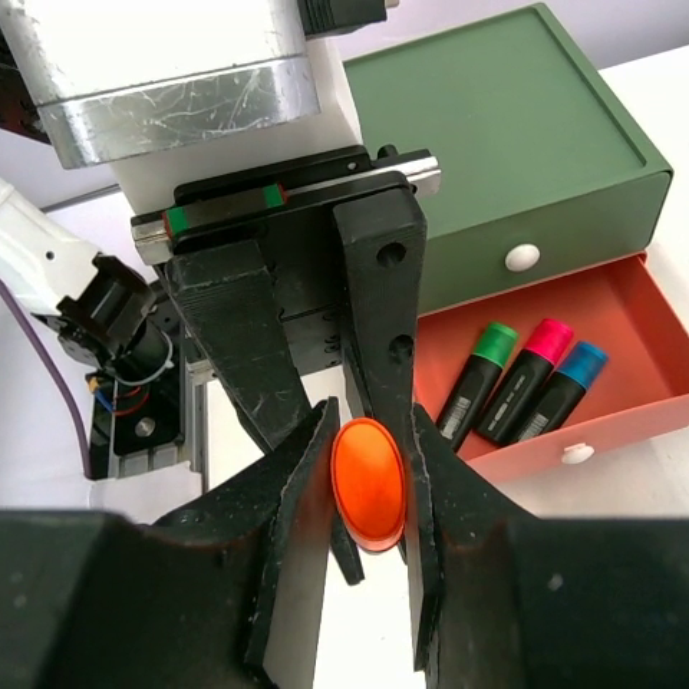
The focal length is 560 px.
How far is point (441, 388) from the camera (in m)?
0.420
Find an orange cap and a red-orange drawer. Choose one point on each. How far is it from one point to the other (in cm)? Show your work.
Orange cap: pixel (368, 480), depth ≈ 11.7 cm
Red-orange drawer: pixel (655, 382), depth ≈ 39.7 cm
Difference in the image plane ≈ 19.0 cm
Depth difference = 39.7 - 11.7 = 28.0 cm
Distance = √(difference in the image plane² + depth difference²) = √(19.0² + 28.0²) = 33.8 cm
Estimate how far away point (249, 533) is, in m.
0.065
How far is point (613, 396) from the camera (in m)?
0.398
